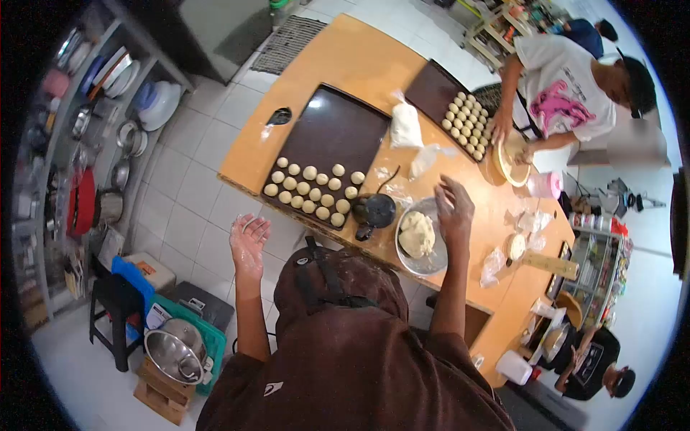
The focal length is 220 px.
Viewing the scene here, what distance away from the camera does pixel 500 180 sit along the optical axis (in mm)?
727

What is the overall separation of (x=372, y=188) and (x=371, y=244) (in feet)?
0.525

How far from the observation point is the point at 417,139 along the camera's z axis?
0.604 metres

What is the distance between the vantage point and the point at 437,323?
1.245 ft

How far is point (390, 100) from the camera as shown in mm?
580

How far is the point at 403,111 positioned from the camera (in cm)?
58.0

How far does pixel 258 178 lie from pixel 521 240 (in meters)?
1.029

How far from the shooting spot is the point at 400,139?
23.72 inches

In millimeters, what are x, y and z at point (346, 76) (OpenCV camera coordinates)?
(-9, -439, 556)

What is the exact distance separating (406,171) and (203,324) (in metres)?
1.177

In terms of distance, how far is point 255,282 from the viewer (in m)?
0.392

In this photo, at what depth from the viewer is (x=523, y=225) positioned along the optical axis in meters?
0.740

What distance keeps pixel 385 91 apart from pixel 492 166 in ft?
1.626

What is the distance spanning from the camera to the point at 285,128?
1.783ft

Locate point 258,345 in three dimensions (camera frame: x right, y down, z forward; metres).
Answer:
(-0.180, 0.238, 0.359)

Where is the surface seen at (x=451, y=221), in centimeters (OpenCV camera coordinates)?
(19.1, -0.5, 38.8)

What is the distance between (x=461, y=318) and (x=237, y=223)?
1.613 ft
